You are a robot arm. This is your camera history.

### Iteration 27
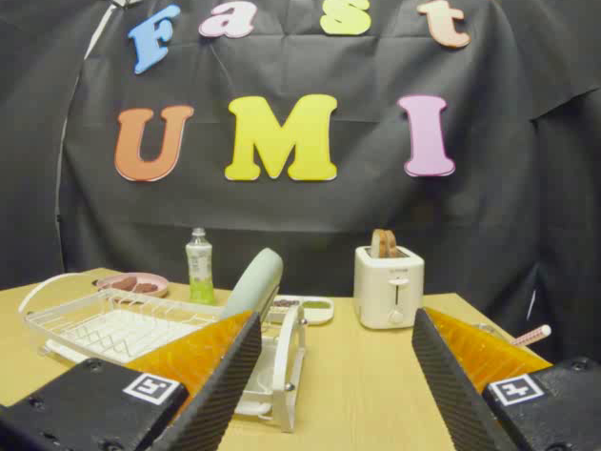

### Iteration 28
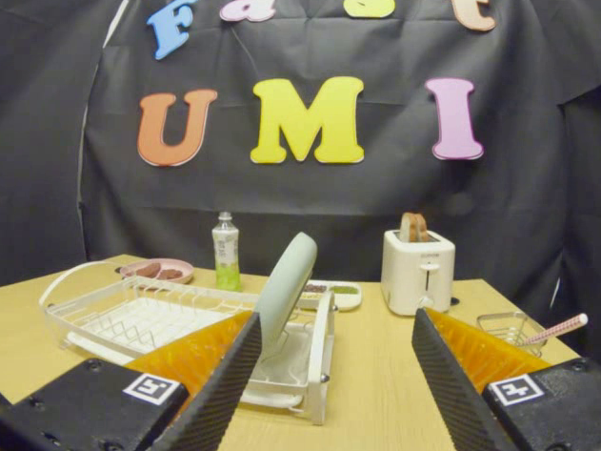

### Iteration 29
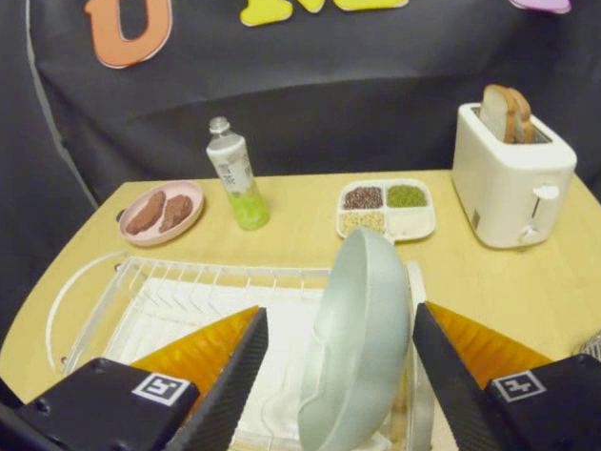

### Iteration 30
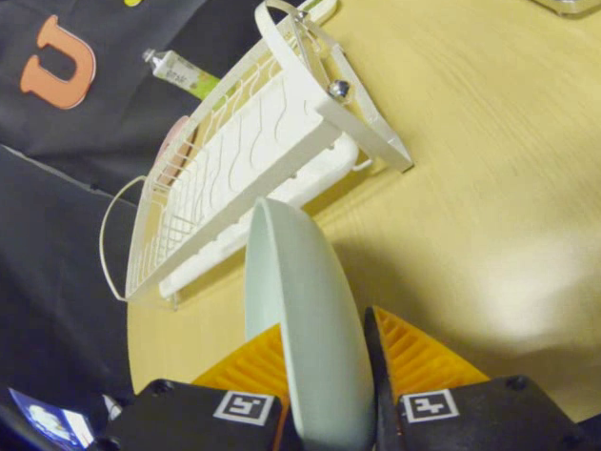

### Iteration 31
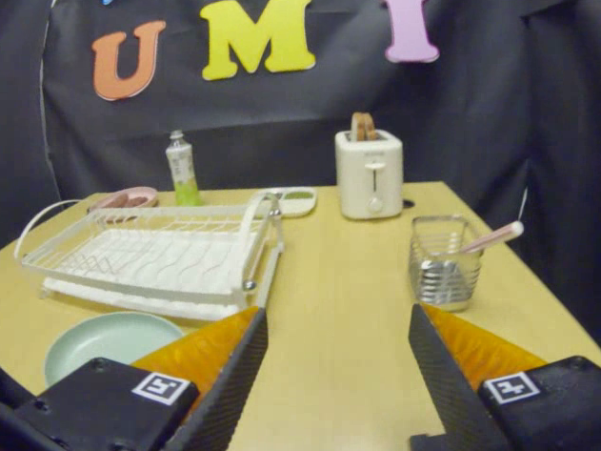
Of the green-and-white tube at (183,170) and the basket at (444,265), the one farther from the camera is the green-and-white tube.
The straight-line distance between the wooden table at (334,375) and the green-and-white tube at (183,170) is 23.8 in.
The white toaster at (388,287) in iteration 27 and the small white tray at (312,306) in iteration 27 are 8.3 in apart.
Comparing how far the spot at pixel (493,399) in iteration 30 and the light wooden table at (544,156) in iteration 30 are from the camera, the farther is the light wooden table at (544,156) in iteration 30.
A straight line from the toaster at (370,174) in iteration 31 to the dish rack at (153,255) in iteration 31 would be 16.7 in long.
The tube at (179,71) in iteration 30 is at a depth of 19.0 in.
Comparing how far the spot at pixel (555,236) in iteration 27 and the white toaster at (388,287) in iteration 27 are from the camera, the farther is the spot at pixel (555,236) in iteration 27.
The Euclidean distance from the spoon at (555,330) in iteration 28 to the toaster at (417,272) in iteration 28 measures 12.3 in.
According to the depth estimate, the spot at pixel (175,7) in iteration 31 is 25.9 in from the camera.
